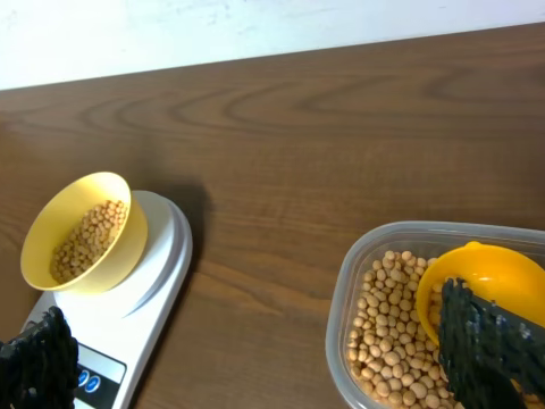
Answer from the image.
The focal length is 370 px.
> How far forward along the tool axis does the yellow scoop near (508,278) sit relative to the gripper's fingertips?
98mm
> What about the pale-yellow bowl near (101,186), within 230mm of the jaw tips?
no
> In 3D, how far are the fingertips from the white scale near (116,318)?
262mm
> left shift needed to align gripper with the yellow scoop near (508,278)?
no
